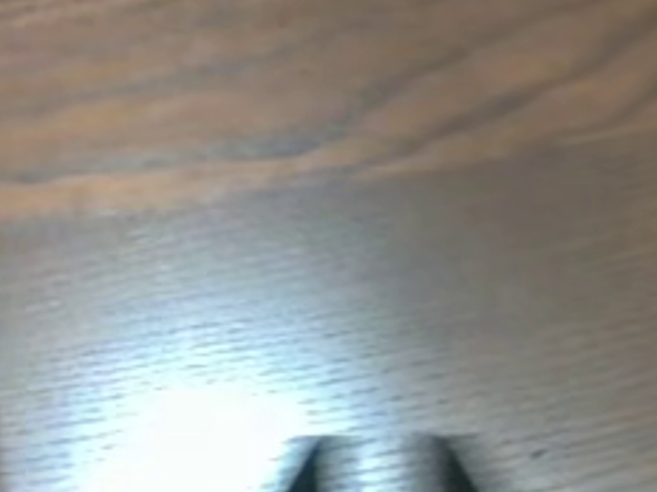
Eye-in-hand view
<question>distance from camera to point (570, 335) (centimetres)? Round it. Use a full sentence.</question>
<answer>As far as I can tell, point (570, 335) is 35 cm from the camera.</answer>
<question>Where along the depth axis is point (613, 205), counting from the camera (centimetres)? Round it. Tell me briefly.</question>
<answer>From the lens, point (613, 205) is about 34 cm away.</answer>
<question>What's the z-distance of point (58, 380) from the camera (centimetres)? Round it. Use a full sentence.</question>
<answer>From the viewpoint of this photo, point (58, 380) is 37 cm away.</answer>
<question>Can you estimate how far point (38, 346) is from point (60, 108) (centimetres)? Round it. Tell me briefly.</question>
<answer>The distance of point (60, 108) from point (38, 346) is about 9 cm.</answer>
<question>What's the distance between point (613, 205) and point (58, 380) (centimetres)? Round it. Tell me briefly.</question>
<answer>Point (613, 205) and point (58, 380) sit about 22 cm from each other.</answer>
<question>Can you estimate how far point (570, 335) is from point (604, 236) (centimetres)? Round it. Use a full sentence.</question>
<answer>The segment joining point (604, 236) and point (570, 335) has a length of 4 cm.</answer>
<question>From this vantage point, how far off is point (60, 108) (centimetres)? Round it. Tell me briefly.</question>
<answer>The camera depth at point (60, 108) is 35 cm.</answer>
